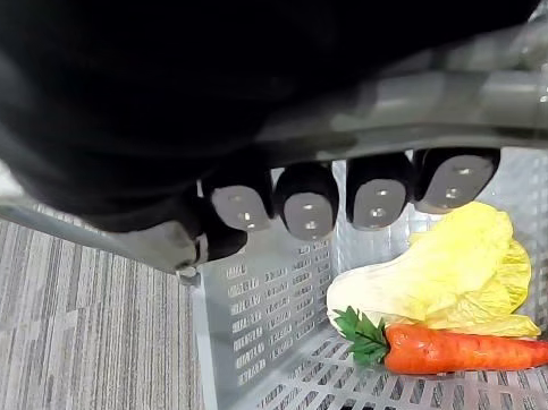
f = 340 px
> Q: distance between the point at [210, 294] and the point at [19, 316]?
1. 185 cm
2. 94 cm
2
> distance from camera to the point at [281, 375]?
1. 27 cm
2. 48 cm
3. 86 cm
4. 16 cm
1
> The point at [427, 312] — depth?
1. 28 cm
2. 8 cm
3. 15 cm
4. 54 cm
1
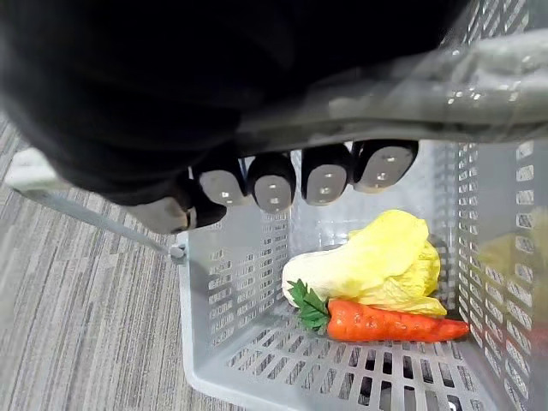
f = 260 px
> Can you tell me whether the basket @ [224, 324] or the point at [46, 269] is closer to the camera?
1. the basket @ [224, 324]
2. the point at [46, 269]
1
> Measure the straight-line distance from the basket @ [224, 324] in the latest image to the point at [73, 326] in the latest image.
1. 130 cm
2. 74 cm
2
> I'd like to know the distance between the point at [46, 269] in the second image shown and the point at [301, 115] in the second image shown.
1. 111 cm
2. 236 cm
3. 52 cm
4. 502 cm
1
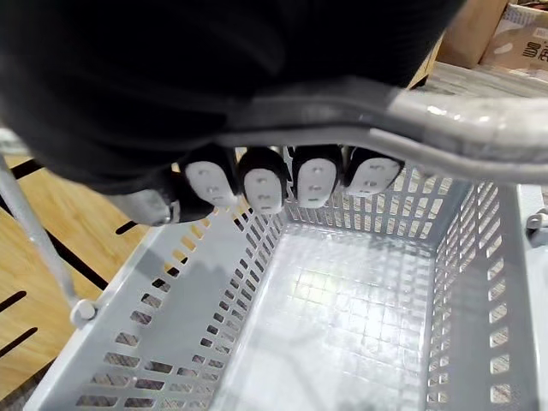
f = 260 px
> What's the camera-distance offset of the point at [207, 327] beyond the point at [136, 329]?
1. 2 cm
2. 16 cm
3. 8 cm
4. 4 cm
3
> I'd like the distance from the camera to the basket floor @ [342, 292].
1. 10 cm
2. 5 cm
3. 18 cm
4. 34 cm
4
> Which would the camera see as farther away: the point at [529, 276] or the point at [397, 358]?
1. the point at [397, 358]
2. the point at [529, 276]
1
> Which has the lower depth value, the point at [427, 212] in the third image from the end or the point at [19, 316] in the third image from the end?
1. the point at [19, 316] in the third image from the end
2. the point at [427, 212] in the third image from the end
2
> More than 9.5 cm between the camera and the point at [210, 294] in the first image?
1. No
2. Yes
2
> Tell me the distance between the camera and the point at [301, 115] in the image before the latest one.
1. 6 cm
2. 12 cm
1
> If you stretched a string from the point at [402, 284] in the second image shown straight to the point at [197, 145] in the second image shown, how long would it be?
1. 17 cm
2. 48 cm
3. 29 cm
3
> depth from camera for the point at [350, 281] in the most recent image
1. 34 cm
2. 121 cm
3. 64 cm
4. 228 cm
1
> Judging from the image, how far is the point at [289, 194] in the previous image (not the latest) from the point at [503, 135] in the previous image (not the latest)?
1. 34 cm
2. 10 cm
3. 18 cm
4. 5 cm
4
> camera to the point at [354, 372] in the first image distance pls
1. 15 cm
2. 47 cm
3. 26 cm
3
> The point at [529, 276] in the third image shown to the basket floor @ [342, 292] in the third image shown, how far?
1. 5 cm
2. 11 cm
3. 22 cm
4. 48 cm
3
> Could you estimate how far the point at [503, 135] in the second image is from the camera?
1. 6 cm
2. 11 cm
1
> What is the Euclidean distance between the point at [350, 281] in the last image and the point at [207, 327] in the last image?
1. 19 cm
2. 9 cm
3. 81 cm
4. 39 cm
1
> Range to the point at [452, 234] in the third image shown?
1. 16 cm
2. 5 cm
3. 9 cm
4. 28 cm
4
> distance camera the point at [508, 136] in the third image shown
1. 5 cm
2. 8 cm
1
